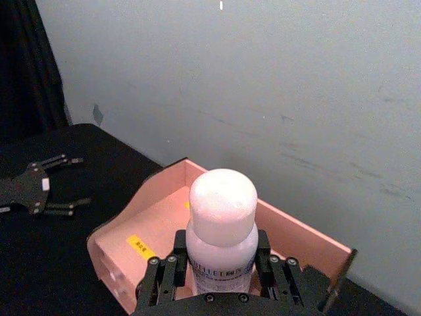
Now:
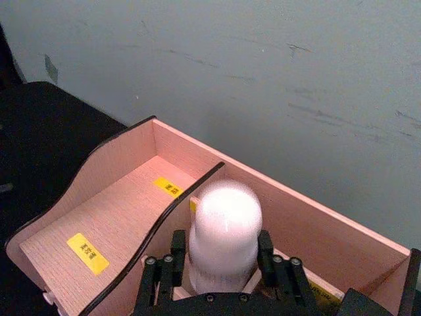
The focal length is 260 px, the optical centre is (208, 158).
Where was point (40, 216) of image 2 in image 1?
[109, 222]
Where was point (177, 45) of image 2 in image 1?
[204, 108]
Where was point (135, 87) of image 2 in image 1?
[168, 133]
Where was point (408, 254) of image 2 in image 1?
[349, 252]
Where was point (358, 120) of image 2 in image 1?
[327, 166]
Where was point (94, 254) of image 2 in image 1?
[145, 248]
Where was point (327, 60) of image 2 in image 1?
[305, 127]
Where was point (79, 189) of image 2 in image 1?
[134, 205]
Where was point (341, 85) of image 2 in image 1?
[314, 143]
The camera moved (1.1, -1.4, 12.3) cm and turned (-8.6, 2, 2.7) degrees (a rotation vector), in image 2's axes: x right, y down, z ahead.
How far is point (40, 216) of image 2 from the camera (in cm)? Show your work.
Same point in image 1: (109, 222)
Lens distortion: small
With the camera's turn undone = (109, 222) rotated by (8.6, -2, -2.7) degrees = (103, 187)
Parallax in x = 103 - 40 = 63 px
Pixels from centre = 103 - 208 = -105 px
Depth = (focal length * move right - pixels from centre * move ahead) / parallax = (260 * 1.1 - (-105) * 12.3) / 63 = (286 - (-1291.5)) / 63 = 1577.5 / 63 = 25.0 cm
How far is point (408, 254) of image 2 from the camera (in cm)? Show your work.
Same point in image 1: (349, 252)
Lens distortion: small
With the camera's turn undone = (349, 252) rotated by (8.6, -2, -2.7) degrees = (335, 203)
Parallax in x = 335 - 408 = -73 px
Pixels from centre = 335 - 208 = 127 px
Depth = (focal length * move right - pixels from centre * move ahead) / parallax = (260 * 1.1 - 127 * 12.3) / (-73) = (286 - 1562.1) / (-73) = -1276.1 / (-73) = 17.5 cm
